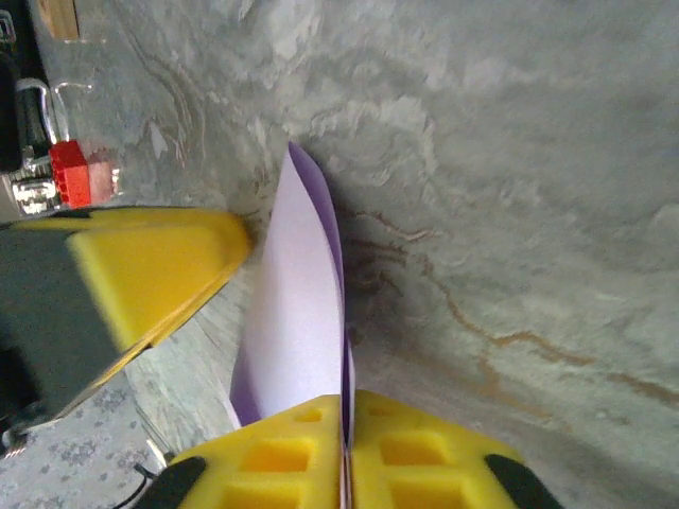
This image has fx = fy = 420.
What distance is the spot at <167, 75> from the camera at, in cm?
17.6 cm
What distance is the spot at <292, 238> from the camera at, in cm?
13.0 cm
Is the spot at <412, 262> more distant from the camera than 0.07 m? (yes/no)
yes
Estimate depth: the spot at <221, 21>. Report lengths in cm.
13.0 cm
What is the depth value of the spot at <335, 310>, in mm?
123 mm
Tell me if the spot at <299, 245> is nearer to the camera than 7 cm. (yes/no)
no
